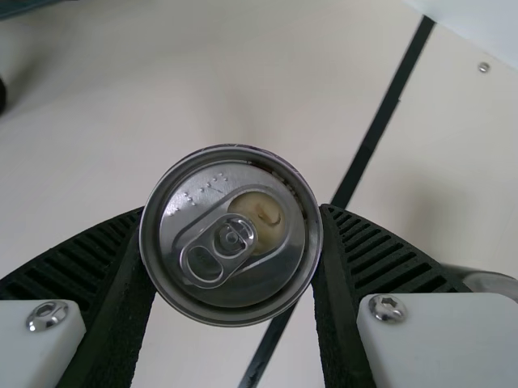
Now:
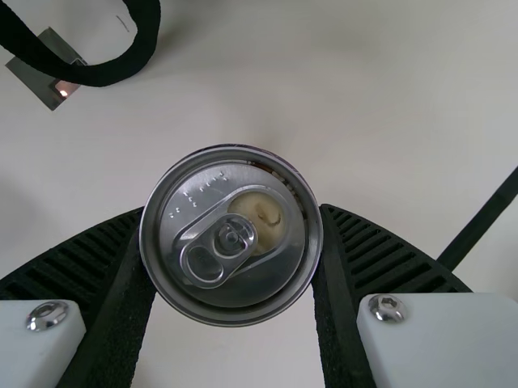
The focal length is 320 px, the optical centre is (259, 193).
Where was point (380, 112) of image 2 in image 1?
[246, 97]
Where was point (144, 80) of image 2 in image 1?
[15, 117]
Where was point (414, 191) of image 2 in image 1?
[292, 160]
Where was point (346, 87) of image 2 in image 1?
[210, 81]
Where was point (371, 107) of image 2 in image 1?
[237, 94]
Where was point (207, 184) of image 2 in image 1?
moved
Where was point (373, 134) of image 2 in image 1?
[244, 118]
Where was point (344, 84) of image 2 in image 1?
[208, 79]
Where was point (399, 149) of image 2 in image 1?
[271, 127]
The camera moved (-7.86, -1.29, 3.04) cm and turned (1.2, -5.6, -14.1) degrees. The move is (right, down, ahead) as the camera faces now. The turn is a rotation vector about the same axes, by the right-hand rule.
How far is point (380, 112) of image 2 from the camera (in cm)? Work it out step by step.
Same point in image 1: (246, 97)
Lens distortion: small
Corrected for the turn = (246, 97) rotated by (-1.2, 5.6, 14.1) degrees = (300, 107)
Shift in x = 300 - 380 = -80 px
Pixels from centre = 300 - 259 = 41 px
Depth = (focal length · move right - pixels from centre · move ahead) / shift = (320 · (-7.86) - 41 · 3.04) / (-80) = (-2515.2 - 124.64) / (-80) = -2639.84 / (-80) = 33.0 cm
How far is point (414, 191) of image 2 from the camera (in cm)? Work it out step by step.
Same point in image 1: (292, 160)
Lens distortion: small
Corrected for the turn = (292, 160) rotated by (-1.2, 5.6, 14.1) degrees = (330, 179)
Shift in x = 330 - 414 = -84 px
Pixels from centre = 330 - 259 = 71 px
Depth = (focal length · move right - pixels from centre · move ahead) / shift = (320 · (-7.86) - 71 · 3.04) / (-84) = (-2515.2 - 215.84) / (-84) = -2731.04 / (-84) = 32.5 cm
